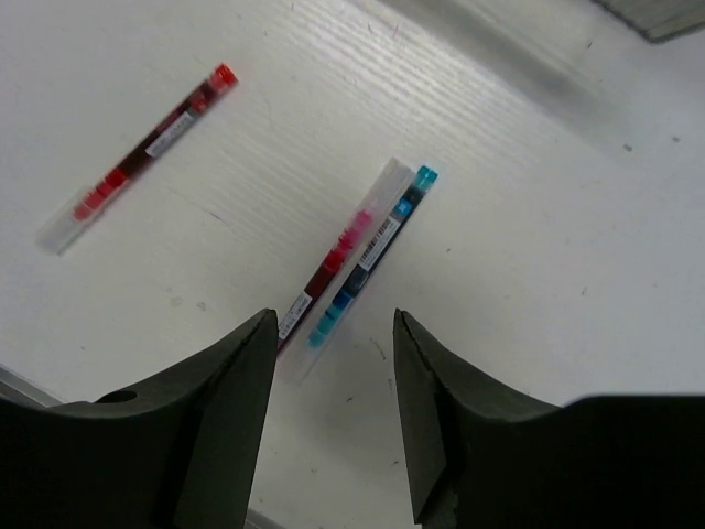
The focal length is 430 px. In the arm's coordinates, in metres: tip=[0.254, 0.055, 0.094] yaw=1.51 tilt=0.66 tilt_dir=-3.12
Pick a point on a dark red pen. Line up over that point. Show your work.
Dark red pen: at (77, 215)
Spot straight below the gripper: (350, 267)
Offset right in the image ≈ -0.147 m
Offset up in the image ≈ 0.025 m
Image right, in the arm's axes = (cos(yaw), sin(yaw)) = (cos(1.51), sin(1.51)) = (0.061, 0.998)
Image up, in the arm's axes = (-sin(yaw), cos(yaw)) = (-0.998, 0.061)
Move = offset right · image right + offset up · image up = -0.147 · (0.061, 0.998) + 0.025 · (-0.998, 0.061) = (-0.034, -0.145) m
New position = tip + move = (0.254, 0.055) + (-0.034, -0.145) = (0.220, -0.090) m
Length of the move = √((-0.034)² + (-0.145)²) = 0.149 m
Lined up before the move (within 0.02 m)? 0.149 ≥ 0.02, so no
